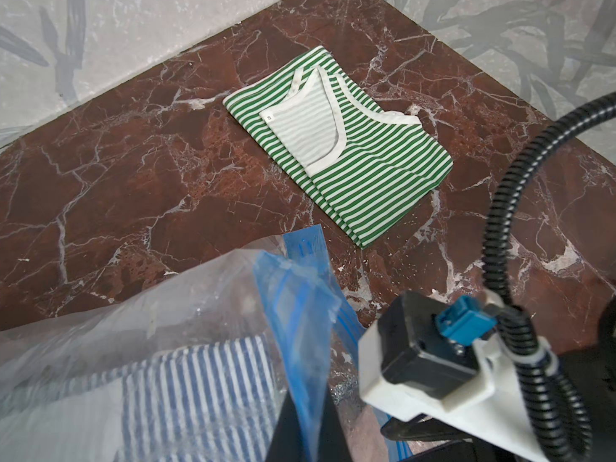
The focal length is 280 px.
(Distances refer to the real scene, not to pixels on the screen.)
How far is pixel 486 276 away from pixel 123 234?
372mm

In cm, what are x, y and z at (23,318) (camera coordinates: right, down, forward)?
(-29.9, 8.6, 29.9)

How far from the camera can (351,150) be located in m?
0.403

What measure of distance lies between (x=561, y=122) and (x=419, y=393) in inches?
4.55

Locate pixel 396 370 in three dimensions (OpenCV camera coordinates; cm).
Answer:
(3.5, 5.2, 11.4)

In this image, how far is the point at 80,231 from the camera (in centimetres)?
33.8

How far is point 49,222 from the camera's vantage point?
0.338m

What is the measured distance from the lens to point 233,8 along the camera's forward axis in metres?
0.506

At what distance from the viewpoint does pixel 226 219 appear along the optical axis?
0.362 meters

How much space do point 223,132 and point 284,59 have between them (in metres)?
0.174

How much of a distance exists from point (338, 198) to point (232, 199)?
140mm

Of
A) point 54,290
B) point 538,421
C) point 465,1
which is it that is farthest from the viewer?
point 465,1

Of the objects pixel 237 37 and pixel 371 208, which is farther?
pixel 237 37

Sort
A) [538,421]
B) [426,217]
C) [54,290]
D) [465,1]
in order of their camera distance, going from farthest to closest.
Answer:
[465,1]
[426,217]
[54,290]
[538,421]

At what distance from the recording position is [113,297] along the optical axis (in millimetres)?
315

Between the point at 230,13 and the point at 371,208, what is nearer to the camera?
the point at 371,208

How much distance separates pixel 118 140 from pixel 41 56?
0.433 ft

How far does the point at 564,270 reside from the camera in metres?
0.380

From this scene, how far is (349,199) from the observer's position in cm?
38.1

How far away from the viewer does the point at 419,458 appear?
6.70 inches

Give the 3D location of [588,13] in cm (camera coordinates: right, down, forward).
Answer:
(42.4, -30.9, 41.9)

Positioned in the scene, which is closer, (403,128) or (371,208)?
(371,208)

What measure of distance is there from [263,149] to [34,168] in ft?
0.955
